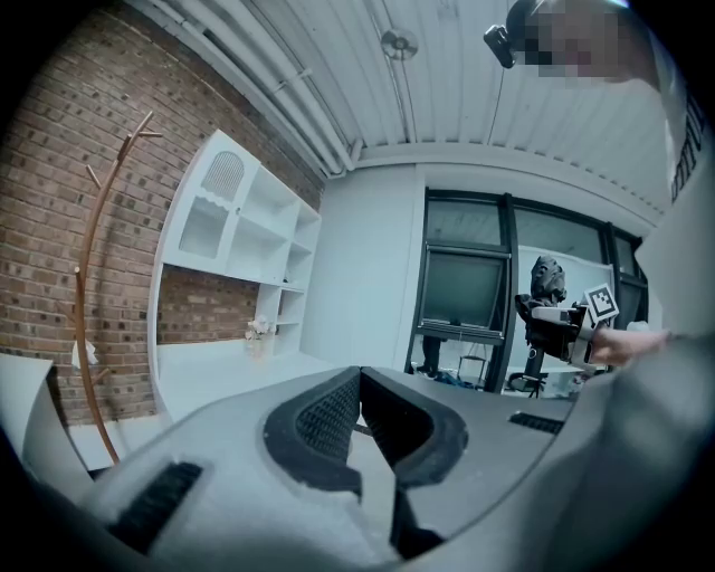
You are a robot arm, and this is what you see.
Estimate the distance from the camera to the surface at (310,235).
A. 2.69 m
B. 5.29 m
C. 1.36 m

C

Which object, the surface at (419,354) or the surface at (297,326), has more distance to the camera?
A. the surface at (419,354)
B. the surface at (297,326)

A

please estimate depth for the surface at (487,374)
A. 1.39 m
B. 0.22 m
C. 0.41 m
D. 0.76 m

A

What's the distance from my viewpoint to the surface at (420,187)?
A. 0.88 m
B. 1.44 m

B

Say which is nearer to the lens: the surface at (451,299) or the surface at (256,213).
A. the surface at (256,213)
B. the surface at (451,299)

A

